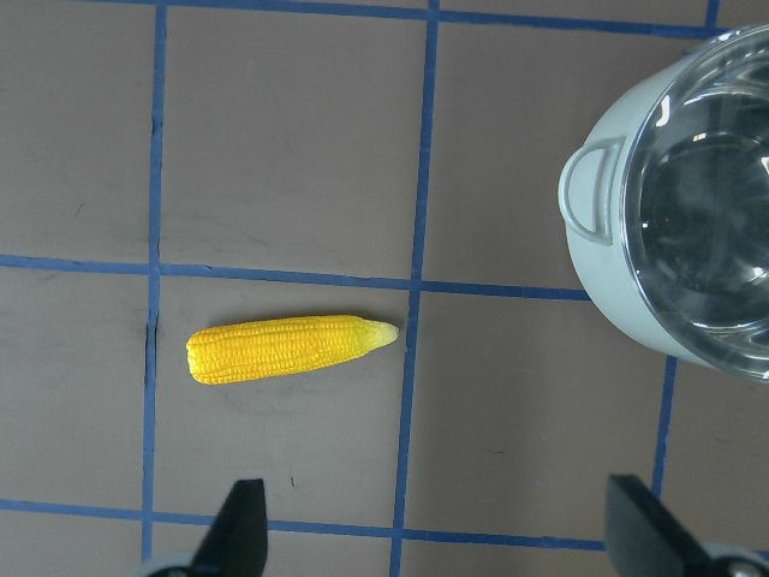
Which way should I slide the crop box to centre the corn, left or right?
Left
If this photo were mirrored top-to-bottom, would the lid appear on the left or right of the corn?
Right
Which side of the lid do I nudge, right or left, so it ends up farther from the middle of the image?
Left
